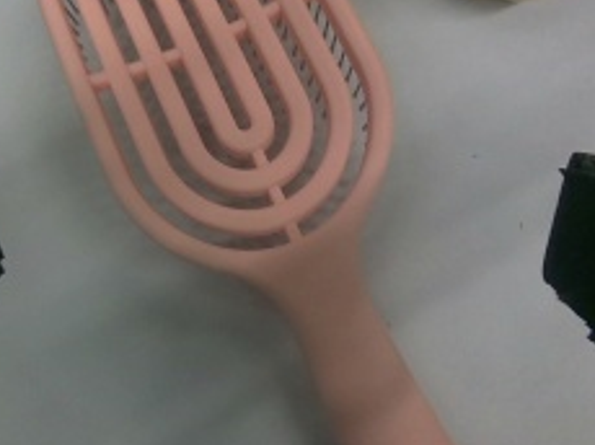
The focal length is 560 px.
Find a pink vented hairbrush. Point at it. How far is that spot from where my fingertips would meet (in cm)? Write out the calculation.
Where the fingertips would meet: at (265, 187), depth ~ 11.4 cm
Pink vented hairbrush: at (226, 73), depth ~ 14.3 cm
Ahead = object depth - fingertip depth = 14.3 - 11.4 = 2.9 cm
Right of the fingertips ~ -0.7 cm
Down from the fingertips ~ -2.7 cm
Straight-line distance = sqrt(ahead**2 + right**2 + down**2) = sqrt(2.9**2 + (-0.7)**2 + (-2.7)**2) = 4.0 cm
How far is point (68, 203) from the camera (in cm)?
17.2
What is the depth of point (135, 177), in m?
0.143
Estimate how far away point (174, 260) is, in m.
0.164
